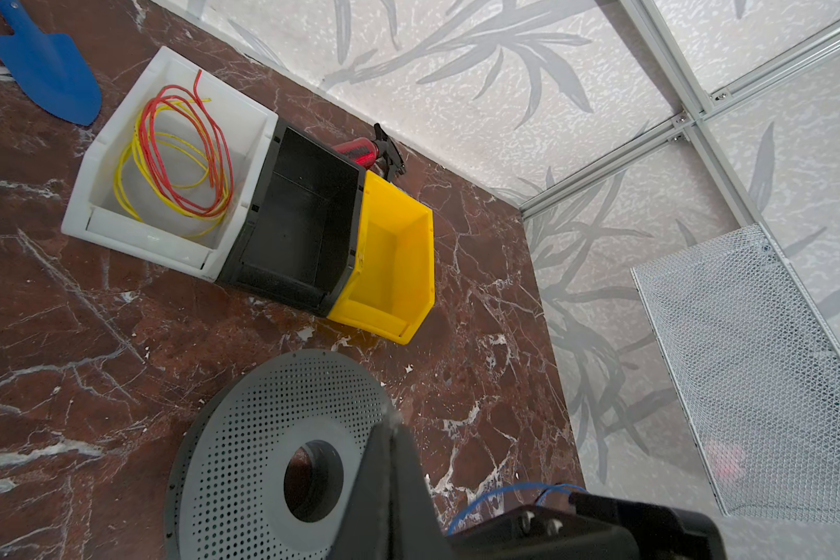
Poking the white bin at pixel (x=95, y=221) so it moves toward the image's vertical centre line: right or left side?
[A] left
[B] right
[A]
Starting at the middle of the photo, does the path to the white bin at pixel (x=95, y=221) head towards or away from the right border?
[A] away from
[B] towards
[A]
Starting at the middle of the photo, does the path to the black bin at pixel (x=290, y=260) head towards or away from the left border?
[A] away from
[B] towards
[B]
